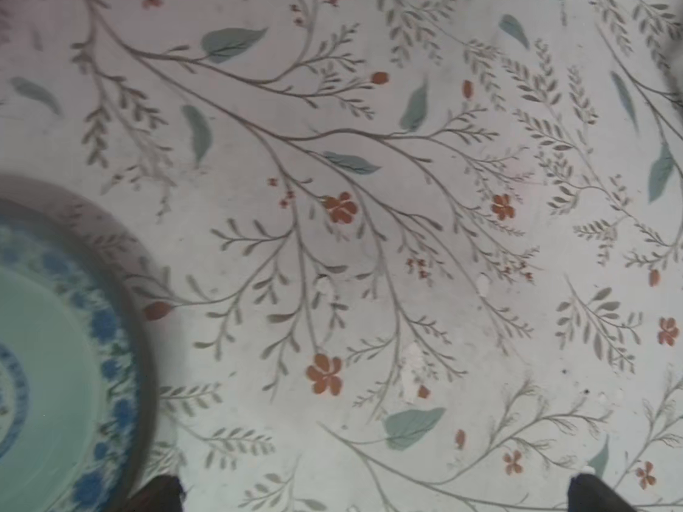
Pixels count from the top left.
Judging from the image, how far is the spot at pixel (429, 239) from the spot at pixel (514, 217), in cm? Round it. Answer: approx. 5 cm
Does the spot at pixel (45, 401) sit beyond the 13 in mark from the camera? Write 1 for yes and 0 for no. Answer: 0
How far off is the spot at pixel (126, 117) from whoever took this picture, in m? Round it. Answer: approx. 0.19 m
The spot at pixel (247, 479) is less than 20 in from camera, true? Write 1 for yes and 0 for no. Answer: 1
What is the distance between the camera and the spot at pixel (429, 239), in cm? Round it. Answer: approx. 20 cm
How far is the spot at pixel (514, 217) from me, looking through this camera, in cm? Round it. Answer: approx. 21 cm
